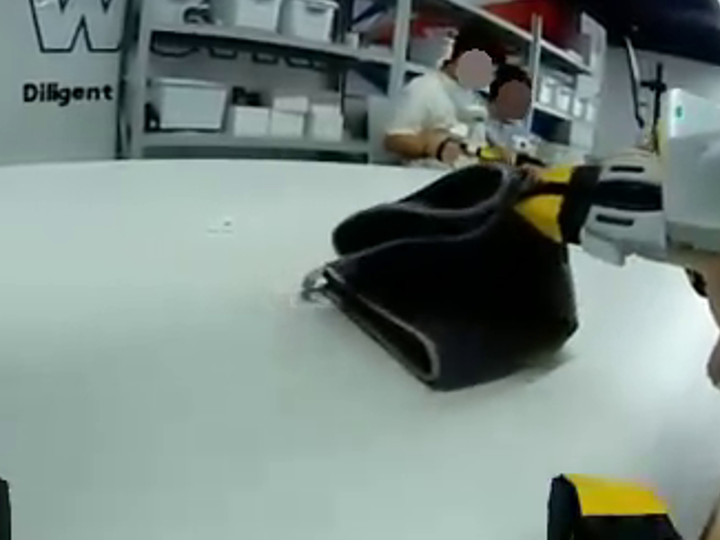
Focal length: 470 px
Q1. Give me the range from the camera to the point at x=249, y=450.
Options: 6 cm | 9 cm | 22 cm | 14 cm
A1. 22 cm

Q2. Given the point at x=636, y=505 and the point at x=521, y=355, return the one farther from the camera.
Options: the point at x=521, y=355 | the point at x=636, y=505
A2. the point at x=521, y=355

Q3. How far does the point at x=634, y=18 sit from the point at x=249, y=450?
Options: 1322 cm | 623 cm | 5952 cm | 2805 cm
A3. 623 cm

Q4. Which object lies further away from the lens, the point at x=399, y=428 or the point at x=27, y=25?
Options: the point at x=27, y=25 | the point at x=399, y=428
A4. the point at x=27, y=25

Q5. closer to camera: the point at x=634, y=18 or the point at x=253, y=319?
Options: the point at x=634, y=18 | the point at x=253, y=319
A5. the point at x=253, y=319

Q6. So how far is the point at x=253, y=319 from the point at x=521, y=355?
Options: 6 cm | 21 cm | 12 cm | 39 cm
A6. 21 cm

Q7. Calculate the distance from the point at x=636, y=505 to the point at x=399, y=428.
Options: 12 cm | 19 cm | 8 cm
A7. 19 cm

